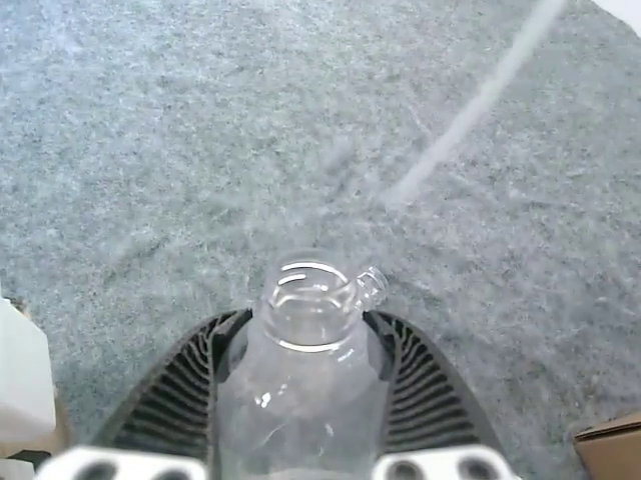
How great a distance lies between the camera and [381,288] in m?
0.228

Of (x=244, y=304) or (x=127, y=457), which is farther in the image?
(x=244, y=304)

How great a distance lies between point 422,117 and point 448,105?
0.024 meters

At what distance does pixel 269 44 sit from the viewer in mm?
308

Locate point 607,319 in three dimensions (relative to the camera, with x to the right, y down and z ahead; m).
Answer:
(0.150, 0.042, 0.244)

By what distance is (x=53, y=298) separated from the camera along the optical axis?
203mm

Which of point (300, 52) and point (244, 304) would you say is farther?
point (300, 52)

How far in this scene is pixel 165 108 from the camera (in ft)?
0.877

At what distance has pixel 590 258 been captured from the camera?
263 millimetres

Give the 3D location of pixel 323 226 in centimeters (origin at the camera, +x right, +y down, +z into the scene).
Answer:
(-0.3, -0.8, 24.5)

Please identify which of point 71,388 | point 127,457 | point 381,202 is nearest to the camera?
point 127,457

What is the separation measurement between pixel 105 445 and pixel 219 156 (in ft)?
0.651

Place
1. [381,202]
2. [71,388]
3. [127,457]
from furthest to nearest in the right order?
[381,202]
[71,388]
[127,457]

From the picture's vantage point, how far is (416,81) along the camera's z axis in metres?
0.314

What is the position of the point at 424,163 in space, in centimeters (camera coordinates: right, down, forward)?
(5.8, -4.8, 27.8)

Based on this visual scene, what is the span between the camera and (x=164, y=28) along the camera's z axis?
0.987ft

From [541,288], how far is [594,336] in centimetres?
3.5

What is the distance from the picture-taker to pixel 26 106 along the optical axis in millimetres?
254

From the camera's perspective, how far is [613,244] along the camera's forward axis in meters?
0.271

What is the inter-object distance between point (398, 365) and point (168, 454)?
0.052 metres

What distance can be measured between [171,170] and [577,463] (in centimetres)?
24.3

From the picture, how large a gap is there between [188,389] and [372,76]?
26.5cm
